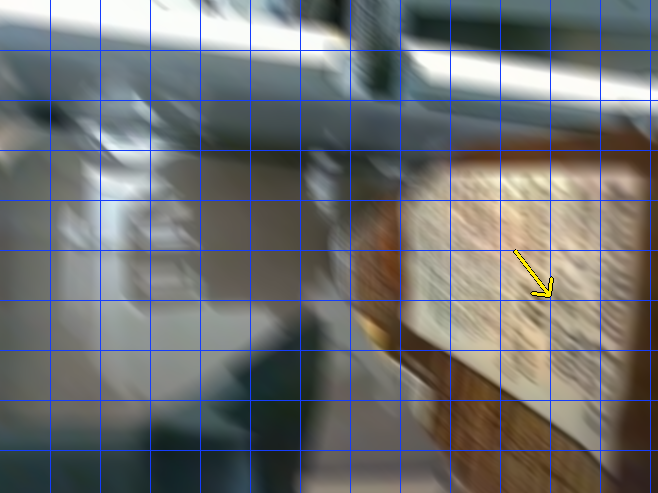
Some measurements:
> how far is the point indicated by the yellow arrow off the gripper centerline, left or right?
Roughly 1.2 centimetres to the right.
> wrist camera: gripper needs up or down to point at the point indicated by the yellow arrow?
The answer is up.
